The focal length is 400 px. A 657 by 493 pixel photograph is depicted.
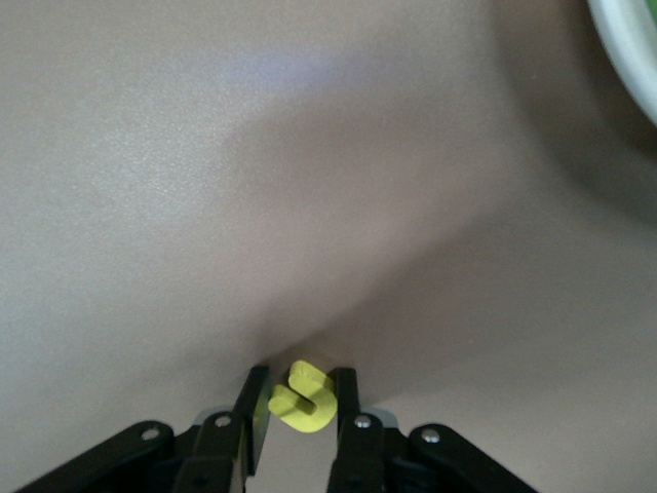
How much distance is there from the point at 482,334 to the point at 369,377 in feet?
0.15

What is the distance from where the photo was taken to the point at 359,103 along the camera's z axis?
13.0cm

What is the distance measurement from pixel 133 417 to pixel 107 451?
0.07 meters

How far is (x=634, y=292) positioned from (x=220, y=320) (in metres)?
0.15

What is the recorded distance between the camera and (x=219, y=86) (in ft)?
0.42

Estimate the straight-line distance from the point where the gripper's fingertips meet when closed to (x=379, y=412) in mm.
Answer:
31

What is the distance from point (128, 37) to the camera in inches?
4.94

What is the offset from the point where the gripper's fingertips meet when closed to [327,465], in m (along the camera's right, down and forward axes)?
(0.009, 0.033, 0.004)

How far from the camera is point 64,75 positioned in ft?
0.42

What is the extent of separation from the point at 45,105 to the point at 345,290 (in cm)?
12.0

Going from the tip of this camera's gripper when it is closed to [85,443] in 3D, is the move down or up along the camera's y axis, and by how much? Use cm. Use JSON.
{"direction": "down", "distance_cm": 2.3}

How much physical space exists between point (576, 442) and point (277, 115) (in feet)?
0.57

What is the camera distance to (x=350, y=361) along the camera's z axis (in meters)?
0.15

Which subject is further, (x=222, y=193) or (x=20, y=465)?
(x=20, y=465)

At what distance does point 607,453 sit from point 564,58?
6.15 inches

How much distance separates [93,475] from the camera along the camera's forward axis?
9.4 cm

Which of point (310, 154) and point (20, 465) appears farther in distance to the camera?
point (20, 465)

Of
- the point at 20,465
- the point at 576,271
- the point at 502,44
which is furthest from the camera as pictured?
the point at 20,465

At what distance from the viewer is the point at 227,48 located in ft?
0.41

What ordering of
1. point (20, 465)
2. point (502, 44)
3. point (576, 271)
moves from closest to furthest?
point (502, 44) → point (576, 271) → point (20, 465)

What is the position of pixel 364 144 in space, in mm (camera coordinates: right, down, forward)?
(11, -35, 133)

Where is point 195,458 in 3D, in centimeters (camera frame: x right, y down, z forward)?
(-3.3, 5.1, 9.6)

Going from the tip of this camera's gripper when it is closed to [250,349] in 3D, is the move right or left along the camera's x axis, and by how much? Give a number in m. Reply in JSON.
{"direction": "left", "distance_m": 0.020}

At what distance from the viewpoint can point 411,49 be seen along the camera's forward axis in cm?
12.5

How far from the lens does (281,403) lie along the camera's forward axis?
0.496 feet

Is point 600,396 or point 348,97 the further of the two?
point 600,396

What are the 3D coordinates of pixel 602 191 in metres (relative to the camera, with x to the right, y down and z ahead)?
(0.093, -0.019, 0.135)
